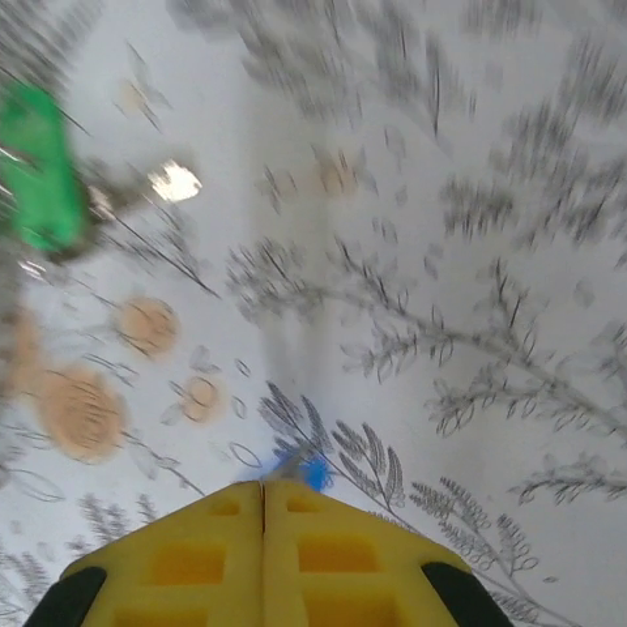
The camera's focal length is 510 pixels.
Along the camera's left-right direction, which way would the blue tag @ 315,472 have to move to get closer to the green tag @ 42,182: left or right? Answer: Left
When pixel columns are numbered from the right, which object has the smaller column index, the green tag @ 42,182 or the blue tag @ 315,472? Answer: The blue tag
